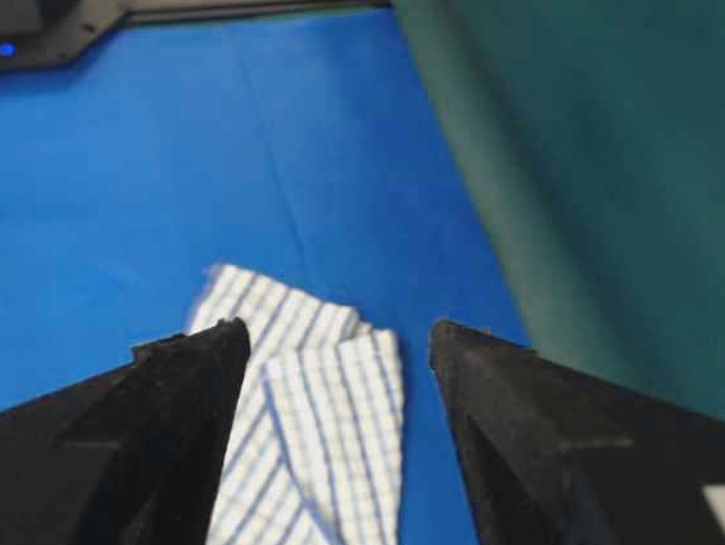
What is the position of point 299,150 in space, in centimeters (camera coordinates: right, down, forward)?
(-4.9, -9.6, 66.4)

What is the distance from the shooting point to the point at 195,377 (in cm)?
11.3

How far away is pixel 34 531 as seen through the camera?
0.07 meters

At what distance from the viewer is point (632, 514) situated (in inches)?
3.03

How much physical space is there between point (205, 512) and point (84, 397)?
0.100 feet

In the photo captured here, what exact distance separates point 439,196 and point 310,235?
11.2 centimetres

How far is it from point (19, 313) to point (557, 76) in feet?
1.26

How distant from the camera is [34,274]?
57.0 cm

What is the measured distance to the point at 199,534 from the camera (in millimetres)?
118

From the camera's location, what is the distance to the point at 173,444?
10.3cm

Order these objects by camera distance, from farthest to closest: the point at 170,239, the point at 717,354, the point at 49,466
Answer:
the point at 170,239 → the point at 717,354 → the point at 49,466

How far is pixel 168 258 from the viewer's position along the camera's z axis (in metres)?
0.59

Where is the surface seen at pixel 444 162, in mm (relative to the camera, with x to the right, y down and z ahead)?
(66, -89, 684)

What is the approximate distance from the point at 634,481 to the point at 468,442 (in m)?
0.05

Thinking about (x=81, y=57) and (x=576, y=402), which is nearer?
(x=576, y=402)

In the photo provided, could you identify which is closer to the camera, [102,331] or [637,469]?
[637,469]

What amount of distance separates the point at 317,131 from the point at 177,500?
575mm

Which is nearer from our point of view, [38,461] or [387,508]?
[38,461]

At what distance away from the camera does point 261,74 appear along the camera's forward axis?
2.285ft

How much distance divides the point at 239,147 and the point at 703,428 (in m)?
0.59

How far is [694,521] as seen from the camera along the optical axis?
77 millimetres

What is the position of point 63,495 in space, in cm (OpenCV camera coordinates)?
(-2.8, 2.1, 7.7)

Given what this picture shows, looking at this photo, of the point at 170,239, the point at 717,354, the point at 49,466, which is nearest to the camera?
the point at 49,466
